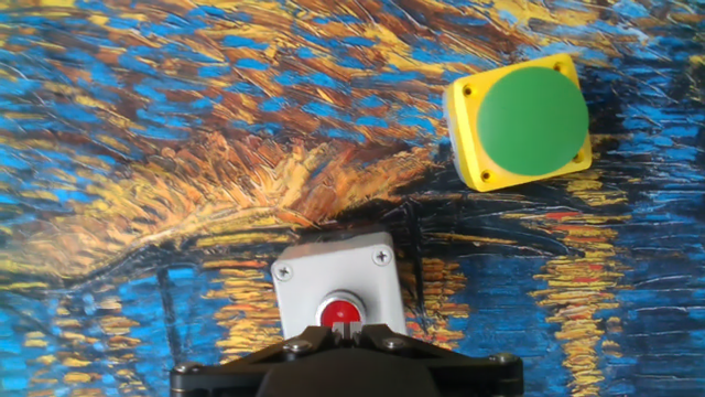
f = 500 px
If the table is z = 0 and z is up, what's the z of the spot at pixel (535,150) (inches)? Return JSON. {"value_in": 3.2}
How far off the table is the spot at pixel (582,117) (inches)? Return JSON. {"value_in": 3.3}
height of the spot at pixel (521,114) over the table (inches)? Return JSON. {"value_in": 3.2}
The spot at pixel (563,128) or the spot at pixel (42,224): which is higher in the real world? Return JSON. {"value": "spot at pixel (563,128)"}
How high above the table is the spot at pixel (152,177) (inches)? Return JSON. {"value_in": 0.0}
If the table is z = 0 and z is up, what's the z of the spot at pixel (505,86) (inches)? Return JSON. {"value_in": 3.2}
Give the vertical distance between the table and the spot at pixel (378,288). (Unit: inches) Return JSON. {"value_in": 3.1}
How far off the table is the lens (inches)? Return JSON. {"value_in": 14.6}
